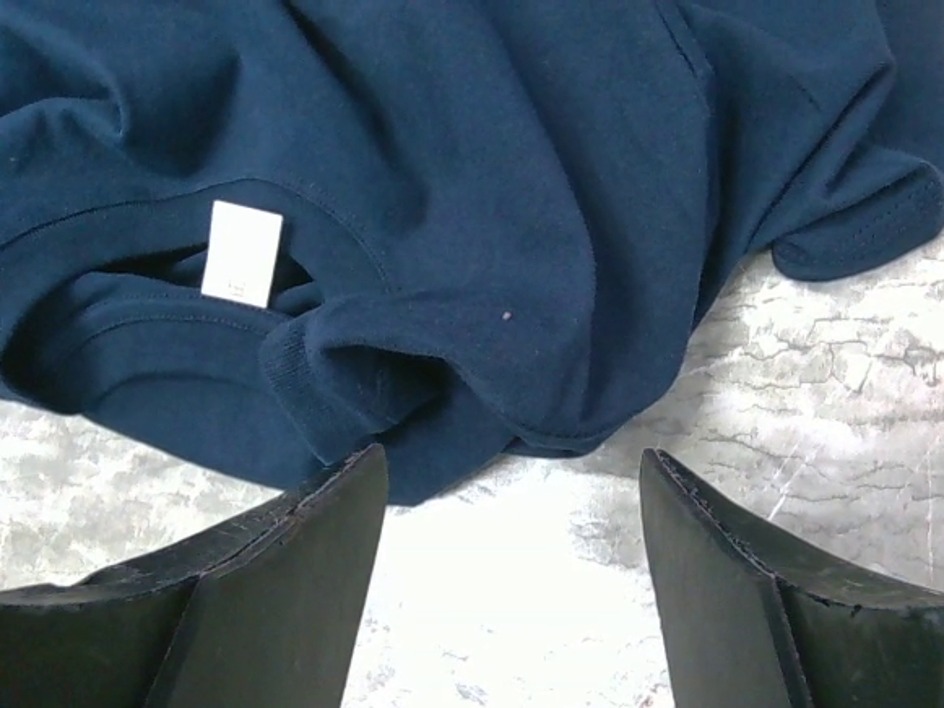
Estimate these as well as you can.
> Quick sanity check: is the t-shirt seen at column 522, row 190 closer than 10 centimeters to the end effector tips?
Yes
